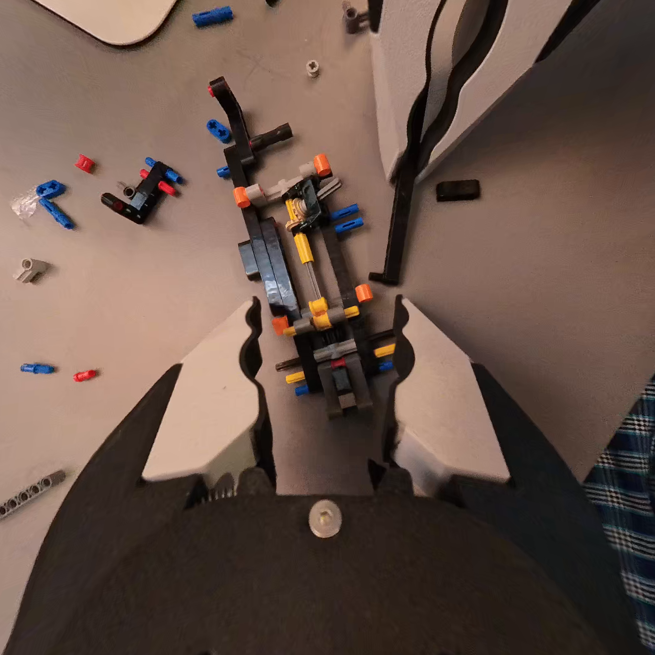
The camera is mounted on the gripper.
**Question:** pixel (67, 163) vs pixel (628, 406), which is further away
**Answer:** That's pixel (67, 163).

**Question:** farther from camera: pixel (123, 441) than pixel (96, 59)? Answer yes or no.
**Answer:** No.

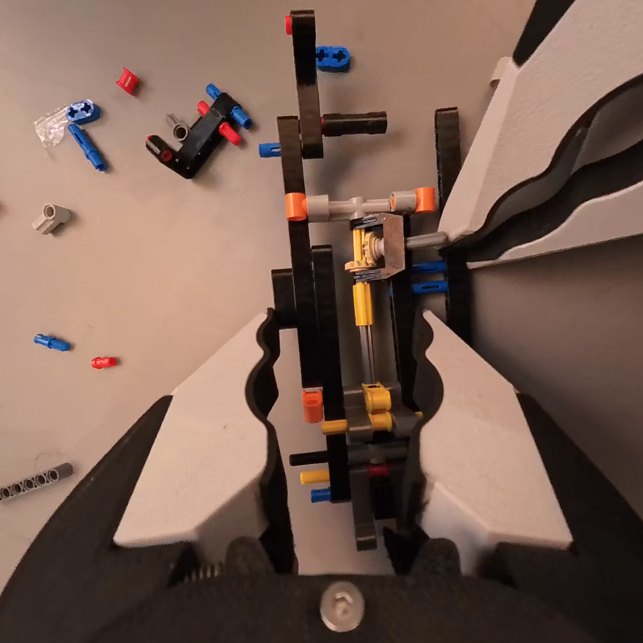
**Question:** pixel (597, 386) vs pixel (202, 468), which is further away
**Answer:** That's pixel (597, 386).

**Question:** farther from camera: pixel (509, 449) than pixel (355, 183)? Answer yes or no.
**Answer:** No.

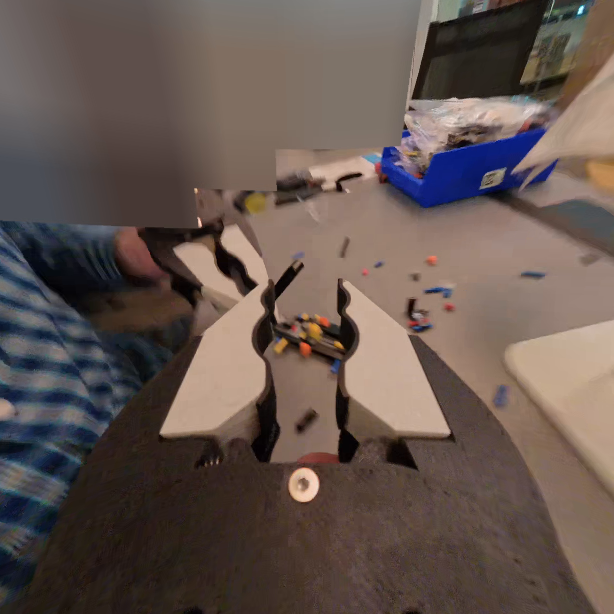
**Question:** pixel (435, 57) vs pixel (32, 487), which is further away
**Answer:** That's pixel (435, 57).

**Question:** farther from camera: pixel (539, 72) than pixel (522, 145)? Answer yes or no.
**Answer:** Yes.

